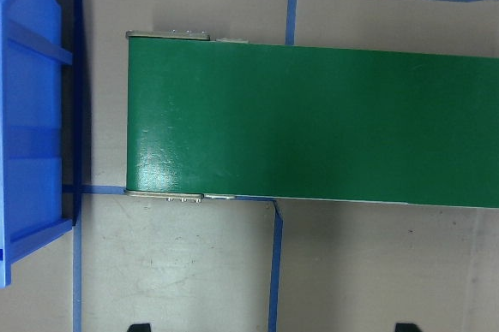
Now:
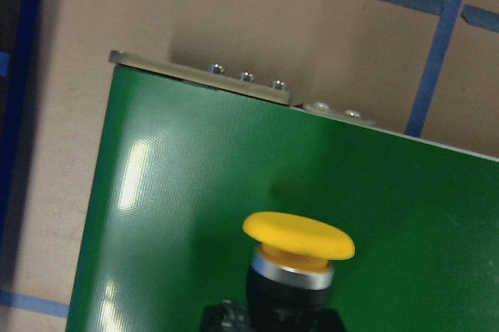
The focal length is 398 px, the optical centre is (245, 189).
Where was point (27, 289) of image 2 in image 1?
[100, 181]
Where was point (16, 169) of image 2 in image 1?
[84, 114]
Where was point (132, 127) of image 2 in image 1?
[142, 63]
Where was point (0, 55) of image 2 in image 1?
[67, 52]
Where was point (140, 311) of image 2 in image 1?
[160, 151]
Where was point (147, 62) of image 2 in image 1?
[143, 33]
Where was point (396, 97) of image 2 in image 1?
[275, 37]
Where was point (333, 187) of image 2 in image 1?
[238, 74]
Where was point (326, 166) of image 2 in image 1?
[232, 65]
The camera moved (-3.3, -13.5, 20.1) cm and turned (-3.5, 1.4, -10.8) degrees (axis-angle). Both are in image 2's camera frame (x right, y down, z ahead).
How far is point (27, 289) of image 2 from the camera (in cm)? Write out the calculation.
In image 1: (100, 181)
Lens distortion: small
With the camera's turn undone = (100, 181) rotated by (3.5, -1.4, 10.8) degrees = (95, 128)
Shift in y = 128 - 289 = -161 px
Pixels from centre = 128 - 189 = -61 px
Depth = (focal length · move down - pixels from centre · move ahead) / shift = (398 · (-13.5) - (-61) · 20.1) / (-161) = (-5373 - (-1226.1)) / (-161) = -4146.9 / (-161) = 25.8 cm
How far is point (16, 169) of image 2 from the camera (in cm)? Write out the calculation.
In image 1: (84, 114)
Lens distortion: small
With the camera's turn undone = (84, 114) rotated by (3.5, -1.4, 10.8) degrees = (90, 57)
Shift in y = 57 - 169 = -112 px
Pixels from centre = 57 - 189 = -132 px
Depth = (focal length · move down - pixels from centre · move ahead) / shift = (398 · (-13.5) - (-132) · 20.1) / (-112) = (-5373 - (-2653.2)) / (-112) = -2719.8 / (-112) = 24.3 cm
